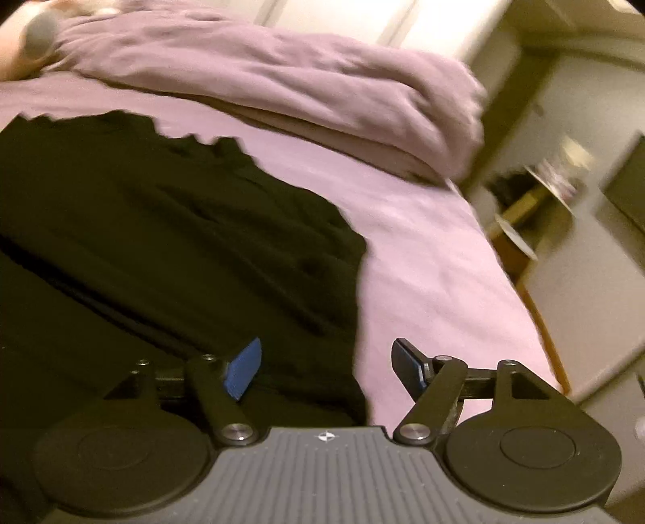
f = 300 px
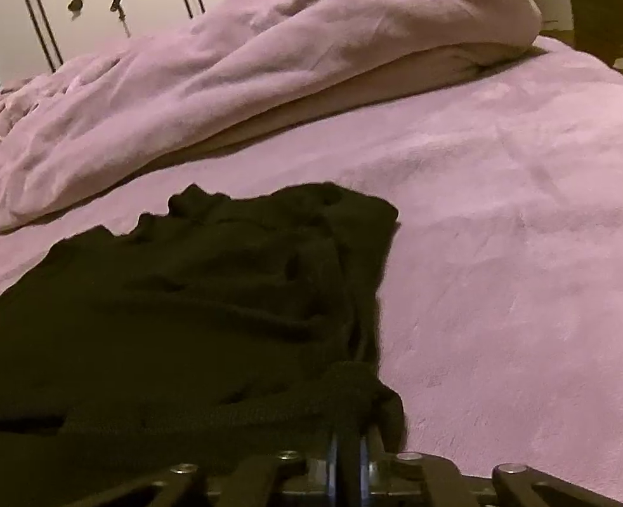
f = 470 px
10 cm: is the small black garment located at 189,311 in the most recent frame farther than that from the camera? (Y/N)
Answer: Y
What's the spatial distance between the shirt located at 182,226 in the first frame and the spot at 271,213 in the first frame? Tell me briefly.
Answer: Roughly 7.5 cm in a straight line.
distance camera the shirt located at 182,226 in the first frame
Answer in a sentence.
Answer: It's roughly 19.2 cm from the lens.
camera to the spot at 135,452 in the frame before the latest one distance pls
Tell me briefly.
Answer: Somewhere near 4.3 cm.
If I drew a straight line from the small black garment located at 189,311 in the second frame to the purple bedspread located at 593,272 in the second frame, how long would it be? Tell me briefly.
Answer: Around 21.7 cm, point to point.
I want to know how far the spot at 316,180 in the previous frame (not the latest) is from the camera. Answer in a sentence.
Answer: The spot at 316,180 in the previous frame (not the latest) sits about 34.5 cm away.
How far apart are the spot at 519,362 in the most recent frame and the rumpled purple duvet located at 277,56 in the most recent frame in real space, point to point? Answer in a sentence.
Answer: They're about 46.3 cm apart.
